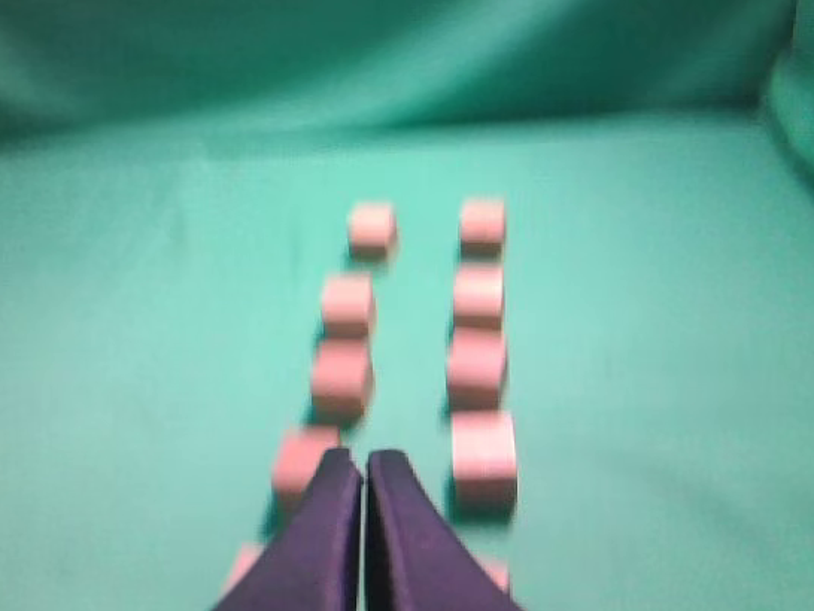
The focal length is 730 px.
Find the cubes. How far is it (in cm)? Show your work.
Pixel: (477, 367)
Edges: (476, 333), (476, 410)
Span in the image = 410 - 333 = 77 px
True span ≈ 4.3 cm
Distance from the camera = focal length * true span / span in the image = 730 * 4.3 / 77 = 40.8 cm
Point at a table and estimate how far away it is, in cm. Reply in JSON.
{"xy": [76, 400], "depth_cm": 44.6}
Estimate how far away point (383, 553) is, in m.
0.087
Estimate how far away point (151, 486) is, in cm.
38.7
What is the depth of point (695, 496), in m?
0.344
